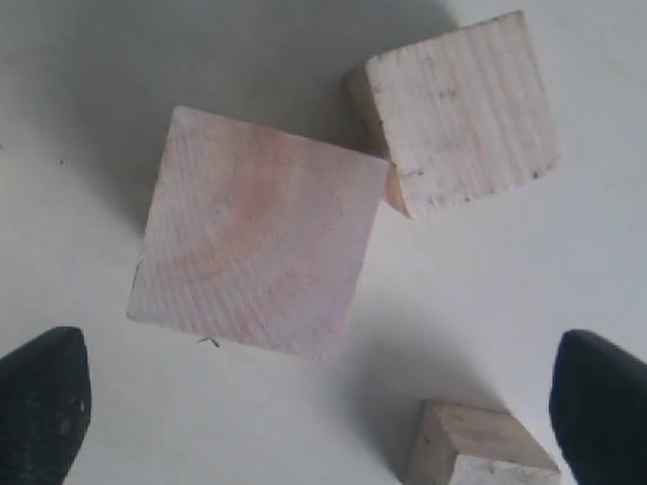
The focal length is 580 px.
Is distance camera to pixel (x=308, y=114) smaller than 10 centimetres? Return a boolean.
false

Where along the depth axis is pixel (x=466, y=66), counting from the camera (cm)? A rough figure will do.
approx. 17 centimetres

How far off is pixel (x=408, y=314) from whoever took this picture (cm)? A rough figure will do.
approx. 24 centimetres

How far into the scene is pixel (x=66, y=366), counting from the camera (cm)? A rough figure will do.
approx. 11 centimetres

